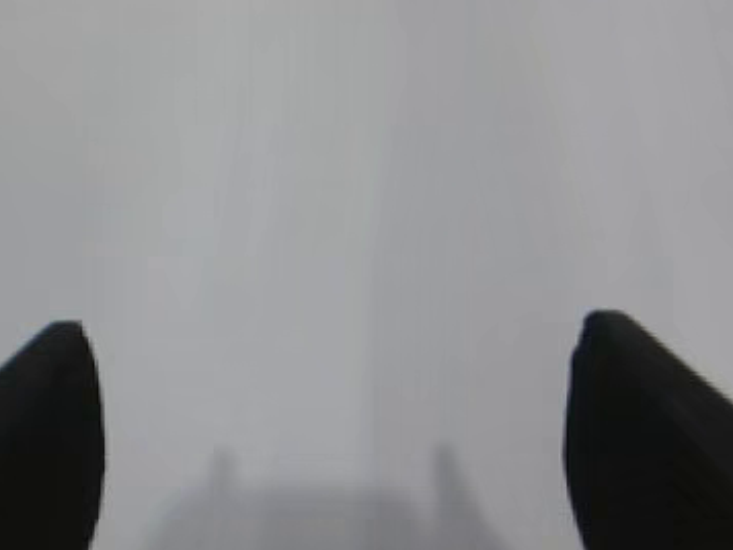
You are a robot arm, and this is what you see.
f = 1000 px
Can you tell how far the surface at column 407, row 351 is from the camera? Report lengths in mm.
Approximately 302 mm.

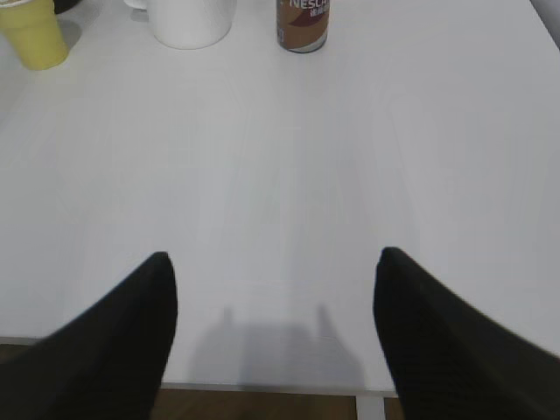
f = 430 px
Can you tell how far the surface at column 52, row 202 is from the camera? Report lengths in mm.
Approximately 335 mm.

